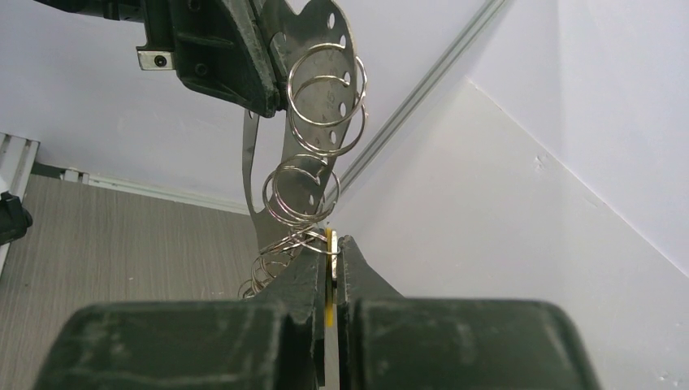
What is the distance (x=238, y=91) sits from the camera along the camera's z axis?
160mm

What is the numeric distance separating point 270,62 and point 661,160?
0.69 m

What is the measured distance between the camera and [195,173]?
34.70 inches

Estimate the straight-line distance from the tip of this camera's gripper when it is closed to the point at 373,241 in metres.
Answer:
0.84

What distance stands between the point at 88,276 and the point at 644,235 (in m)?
0.91

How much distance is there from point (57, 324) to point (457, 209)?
76.2 centimetres

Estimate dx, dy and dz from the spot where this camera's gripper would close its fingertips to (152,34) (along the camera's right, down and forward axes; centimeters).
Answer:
(-9.7, -10.6, 3.6)

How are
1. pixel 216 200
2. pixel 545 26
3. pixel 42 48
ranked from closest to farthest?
pixel 42 48
pixel 545 26
pixel 216 200

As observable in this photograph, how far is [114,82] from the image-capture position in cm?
66.4

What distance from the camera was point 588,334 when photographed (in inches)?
23.10

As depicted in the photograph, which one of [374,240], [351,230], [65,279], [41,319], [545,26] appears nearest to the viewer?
[41,319]

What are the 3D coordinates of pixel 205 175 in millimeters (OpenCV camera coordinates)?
(-345, -60, 898)

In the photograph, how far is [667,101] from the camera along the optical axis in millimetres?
569

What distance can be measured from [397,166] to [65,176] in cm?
76.3

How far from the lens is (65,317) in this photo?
1.689 feet

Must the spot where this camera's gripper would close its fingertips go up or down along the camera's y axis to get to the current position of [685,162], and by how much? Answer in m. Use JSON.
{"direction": "up", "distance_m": 0.075}

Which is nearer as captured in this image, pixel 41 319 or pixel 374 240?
pixel 41 319

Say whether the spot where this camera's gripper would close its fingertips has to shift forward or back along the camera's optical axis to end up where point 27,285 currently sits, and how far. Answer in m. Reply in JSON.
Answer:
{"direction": "forward", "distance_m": 0.366}

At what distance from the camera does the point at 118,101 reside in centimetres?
69.2

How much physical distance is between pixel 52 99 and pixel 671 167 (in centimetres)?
107.9

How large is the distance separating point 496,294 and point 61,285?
77.2 centimetres

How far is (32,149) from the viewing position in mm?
677

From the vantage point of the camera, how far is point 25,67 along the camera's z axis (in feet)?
1.97

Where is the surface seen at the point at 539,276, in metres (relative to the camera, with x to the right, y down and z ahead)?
(0.376, 0.146, 0.657)

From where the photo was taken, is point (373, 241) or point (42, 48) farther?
point (373, 241)

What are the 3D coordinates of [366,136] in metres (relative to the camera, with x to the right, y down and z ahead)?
(0.074, -0.179, 1.007)

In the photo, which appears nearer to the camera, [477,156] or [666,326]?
[666,326]
